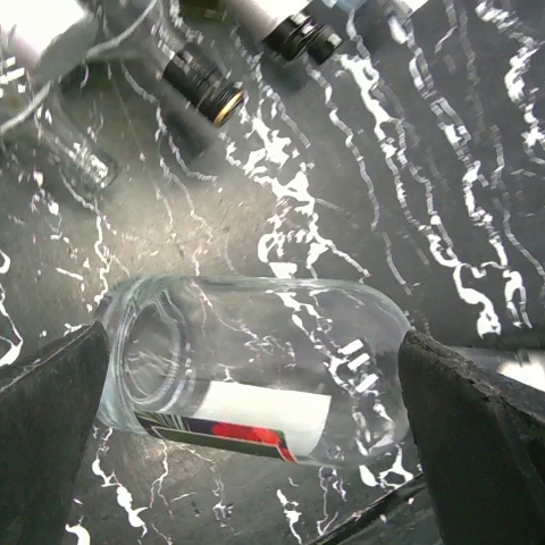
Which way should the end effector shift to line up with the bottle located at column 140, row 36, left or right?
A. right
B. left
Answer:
B
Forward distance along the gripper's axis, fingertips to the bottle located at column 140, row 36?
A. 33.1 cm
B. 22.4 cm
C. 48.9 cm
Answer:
B
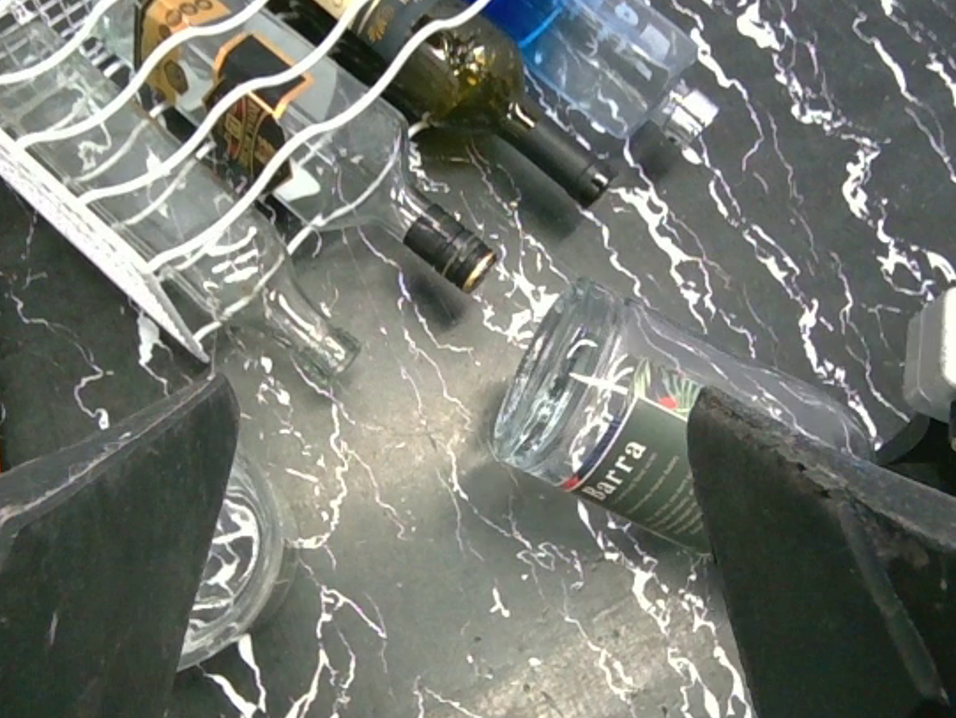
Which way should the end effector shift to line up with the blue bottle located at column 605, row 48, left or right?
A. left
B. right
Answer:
B
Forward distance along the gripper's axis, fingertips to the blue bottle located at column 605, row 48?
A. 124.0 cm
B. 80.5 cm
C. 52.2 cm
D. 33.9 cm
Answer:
D
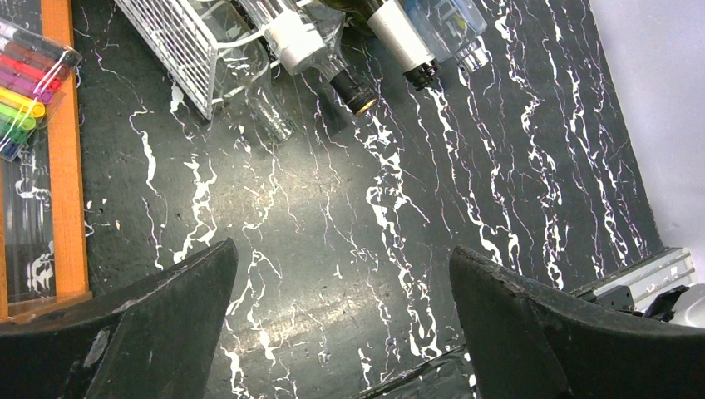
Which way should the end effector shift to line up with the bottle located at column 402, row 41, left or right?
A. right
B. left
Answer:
A
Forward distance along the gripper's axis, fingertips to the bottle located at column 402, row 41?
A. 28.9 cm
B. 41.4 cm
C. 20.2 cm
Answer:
C
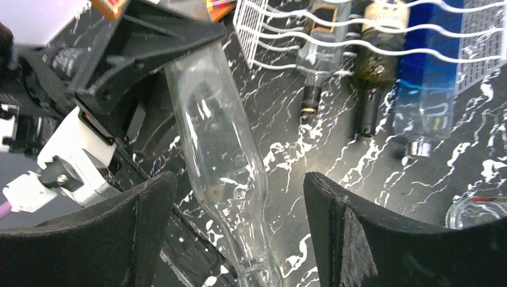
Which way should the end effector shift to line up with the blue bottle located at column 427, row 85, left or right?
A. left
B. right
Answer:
B
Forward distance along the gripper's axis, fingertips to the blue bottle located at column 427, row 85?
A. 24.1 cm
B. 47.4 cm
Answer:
A
